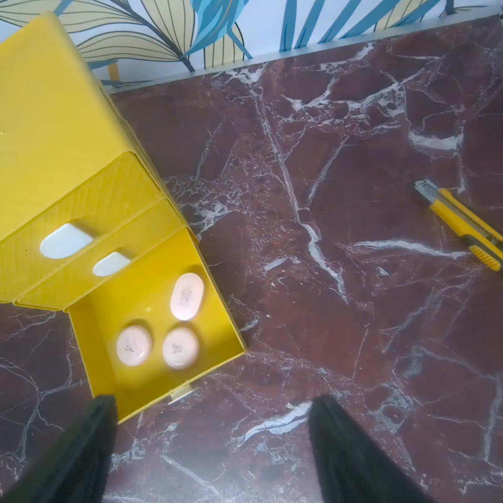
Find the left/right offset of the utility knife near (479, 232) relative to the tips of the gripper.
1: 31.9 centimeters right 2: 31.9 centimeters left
1
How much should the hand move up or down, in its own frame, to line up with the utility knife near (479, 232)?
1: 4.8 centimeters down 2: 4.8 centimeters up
1
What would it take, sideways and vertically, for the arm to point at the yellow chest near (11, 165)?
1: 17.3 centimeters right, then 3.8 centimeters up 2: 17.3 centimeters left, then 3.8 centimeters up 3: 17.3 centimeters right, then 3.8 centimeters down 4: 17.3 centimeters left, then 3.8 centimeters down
2
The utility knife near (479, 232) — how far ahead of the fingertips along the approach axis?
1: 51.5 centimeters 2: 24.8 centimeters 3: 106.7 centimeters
2
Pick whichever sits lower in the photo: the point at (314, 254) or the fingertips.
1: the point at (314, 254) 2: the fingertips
2
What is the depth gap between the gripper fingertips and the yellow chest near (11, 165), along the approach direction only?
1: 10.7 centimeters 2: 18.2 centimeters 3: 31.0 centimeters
2
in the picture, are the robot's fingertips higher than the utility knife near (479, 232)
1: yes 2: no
2
